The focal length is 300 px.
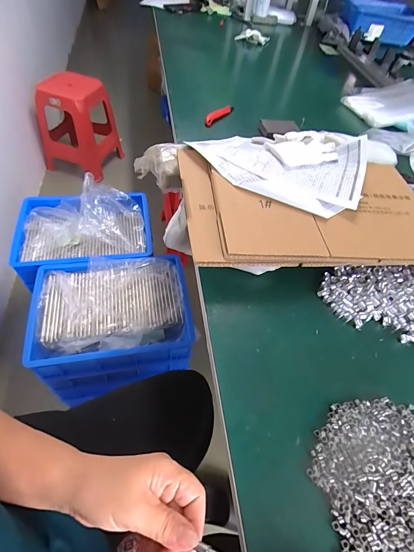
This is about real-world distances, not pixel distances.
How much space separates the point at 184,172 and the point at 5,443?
45.6 cm

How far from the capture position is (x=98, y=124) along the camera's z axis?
1.717m

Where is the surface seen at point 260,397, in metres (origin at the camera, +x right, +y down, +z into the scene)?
(0.067, 0.154, 0.377)

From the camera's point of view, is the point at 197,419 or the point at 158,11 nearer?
the point at 197,419

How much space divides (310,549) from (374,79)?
4.813 ft

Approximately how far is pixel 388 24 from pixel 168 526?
1799mm

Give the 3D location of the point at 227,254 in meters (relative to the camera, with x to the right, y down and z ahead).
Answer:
(0.031, -0.032, 0.432)

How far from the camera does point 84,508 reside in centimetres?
24.5

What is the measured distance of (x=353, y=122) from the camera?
0.936 metres

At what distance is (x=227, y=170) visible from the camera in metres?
0.538

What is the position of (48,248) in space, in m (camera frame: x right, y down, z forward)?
(-0.488, -0.086, 0.914)

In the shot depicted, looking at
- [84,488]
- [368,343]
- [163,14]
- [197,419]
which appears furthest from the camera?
[163,14]

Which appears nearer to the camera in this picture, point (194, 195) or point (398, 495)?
point (398, 495)

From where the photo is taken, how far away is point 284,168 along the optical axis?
569 millimetres

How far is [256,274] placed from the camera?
1.611 feet

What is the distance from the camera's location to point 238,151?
572 millimetres

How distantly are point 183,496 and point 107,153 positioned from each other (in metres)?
1.942

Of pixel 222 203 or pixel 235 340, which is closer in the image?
pixel 235 340

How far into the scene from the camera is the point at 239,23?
4.338 ft

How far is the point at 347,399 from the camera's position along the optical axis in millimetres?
386

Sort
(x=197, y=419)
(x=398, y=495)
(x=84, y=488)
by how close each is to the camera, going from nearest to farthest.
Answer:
(x=84, y=488) < (x=398, y=495) < (x=197, y=419)

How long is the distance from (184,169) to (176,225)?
0.415 feet

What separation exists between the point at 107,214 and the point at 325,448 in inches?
33.27
